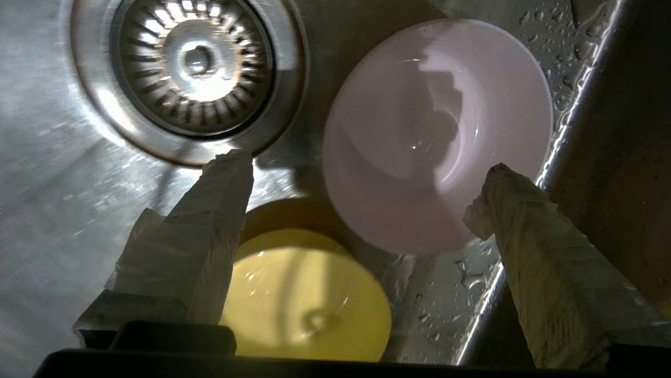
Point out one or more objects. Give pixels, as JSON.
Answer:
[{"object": "pale pink bowl", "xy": [437, 132]}, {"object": "drain strainer", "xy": [191, 69]}]

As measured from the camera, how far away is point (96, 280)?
23.3cm
